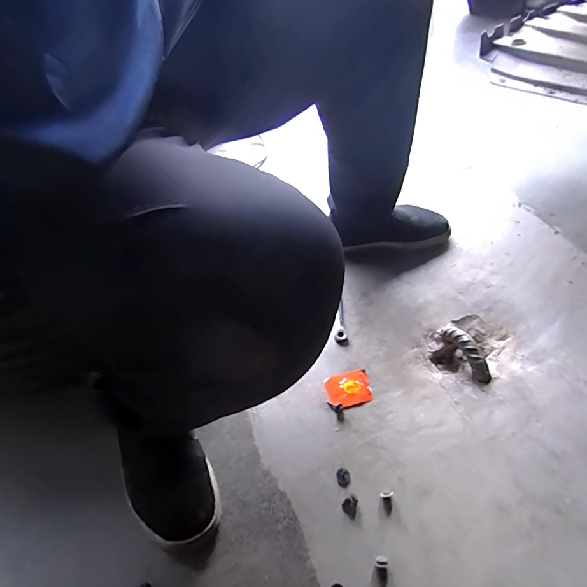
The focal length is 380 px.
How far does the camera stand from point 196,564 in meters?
0.48

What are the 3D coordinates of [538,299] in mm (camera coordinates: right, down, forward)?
(468, 12, 724)

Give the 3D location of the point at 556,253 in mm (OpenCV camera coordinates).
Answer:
(547, -84, 789)

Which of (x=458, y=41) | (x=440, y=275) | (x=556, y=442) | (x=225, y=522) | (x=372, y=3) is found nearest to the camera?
(x=372, y=3)

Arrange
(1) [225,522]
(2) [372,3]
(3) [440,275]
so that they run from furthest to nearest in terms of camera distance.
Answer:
(3) [440,275]
(1) [225,522]
(2) [372,3]

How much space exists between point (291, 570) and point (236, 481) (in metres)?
0.13

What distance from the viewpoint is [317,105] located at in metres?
0.58

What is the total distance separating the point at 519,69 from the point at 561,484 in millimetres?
748

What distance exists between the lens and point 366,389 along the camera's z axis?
621mm

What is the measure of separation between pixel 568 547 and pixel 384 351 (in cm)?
34.5

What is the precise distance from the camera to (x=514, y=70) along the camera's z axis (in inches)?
29.86

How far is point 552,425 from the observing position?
576 mm

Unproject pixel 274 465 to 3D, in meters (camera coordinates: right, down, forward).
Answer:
(-0.028, 0.249, 0.548)

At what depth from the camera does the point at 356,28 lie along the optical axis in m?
0.48

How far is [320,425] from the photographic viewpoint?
0.58 metres

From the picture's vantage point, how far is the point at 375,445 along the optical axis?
56.4 centimetres

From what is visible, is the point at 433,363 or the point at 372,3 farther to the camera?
the point at 433,363

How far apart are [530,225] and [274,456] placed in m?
0.74

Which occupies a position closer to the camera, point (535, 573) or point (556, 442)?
point (535, 573)

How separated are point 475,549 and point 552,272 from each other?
1.778ft

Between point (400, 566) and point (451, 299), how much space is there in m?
0.46

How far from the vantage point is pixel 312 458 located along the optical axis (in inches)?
21.75

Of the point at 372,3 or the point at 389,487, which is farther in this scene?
the point at 389,487
